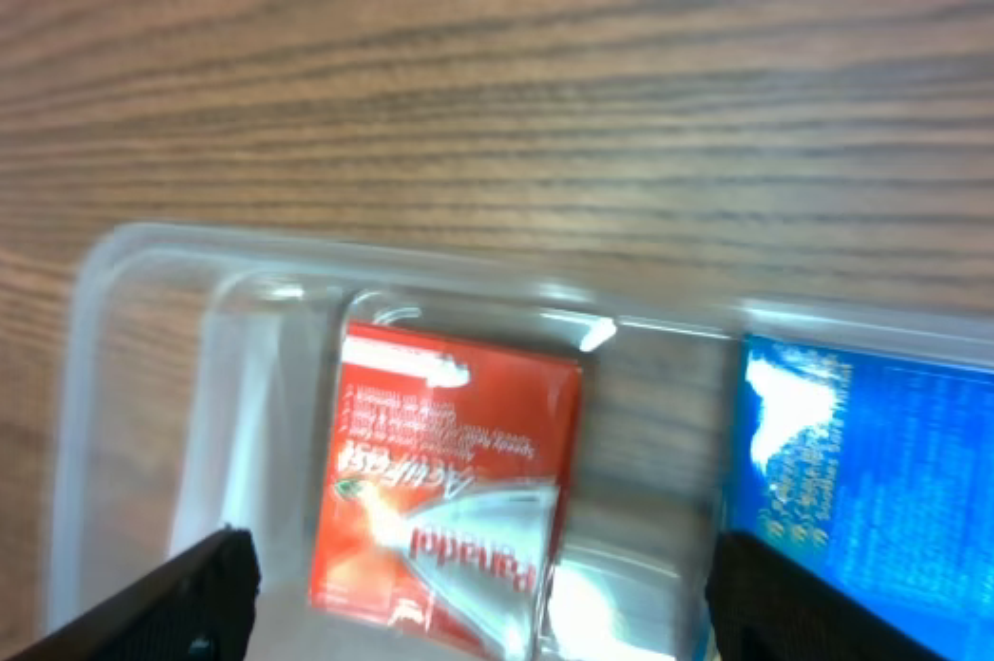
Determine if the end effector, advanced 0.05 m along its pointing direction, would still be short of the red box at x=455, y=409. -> yes
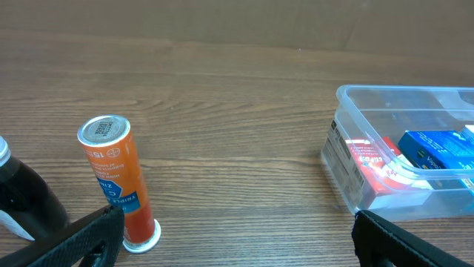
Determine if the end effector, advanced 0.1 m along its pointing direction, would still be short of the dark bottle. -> no
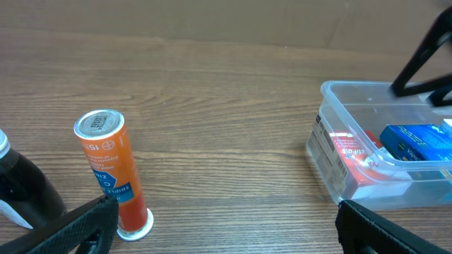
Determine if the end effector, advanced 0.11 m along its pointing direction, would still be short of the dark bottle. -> no
